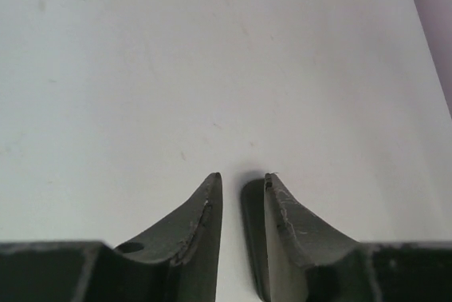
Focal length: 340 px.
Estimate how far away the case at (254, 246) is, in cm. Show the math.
Physical size ≈ 14.8 cm
Edge pixels: (251, 181), (257, 296)
Size in pixels = √((257 − 251)² + (296 − 181)²) = 115 px
Distance from the camera = focal length × physical size ÷ size in pixels = 340 × 14.8 ÷ 115 = 43.8 cm
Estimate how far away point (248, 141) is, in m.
0.499
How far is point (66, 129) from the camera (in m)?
0.390
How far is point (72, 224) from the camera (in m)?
0.365
